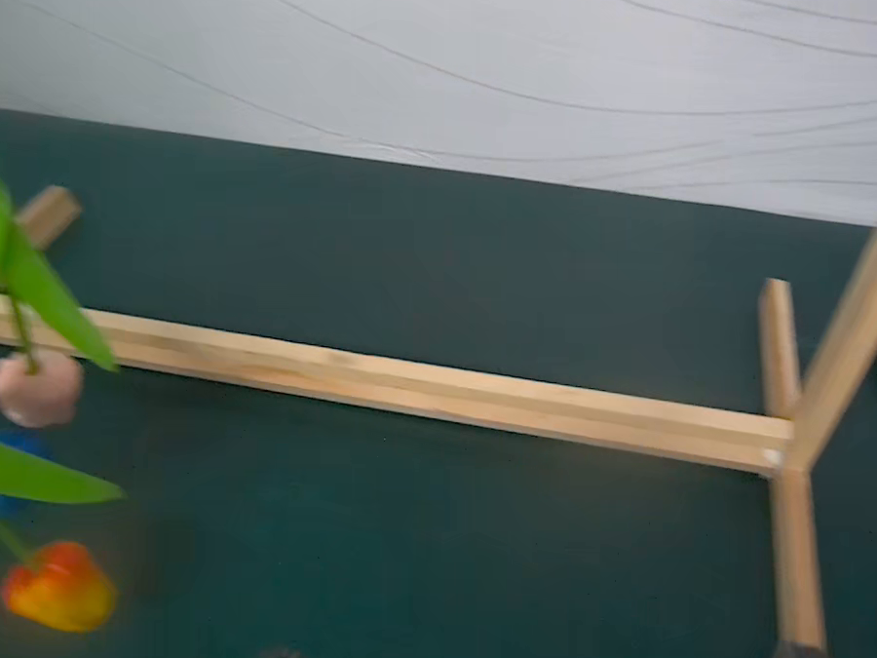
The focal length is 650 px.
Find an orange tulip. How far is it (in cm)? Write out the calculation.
Location: (61, 594)
Opposite edges: (32, 559), (86, 631)
Size in pixels = sqrt((86 - 32)**2 + (631 - 559)**2) = 90 px
Actual size ~ 4.6 cm
Depth = focal length * actual size / size in pixels = 650 * 4.6 / 90 = 33.2 cm
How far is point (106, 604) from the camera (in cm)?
35.7
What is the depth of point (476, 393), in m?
0.413
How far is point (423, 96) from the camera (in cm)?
61.5
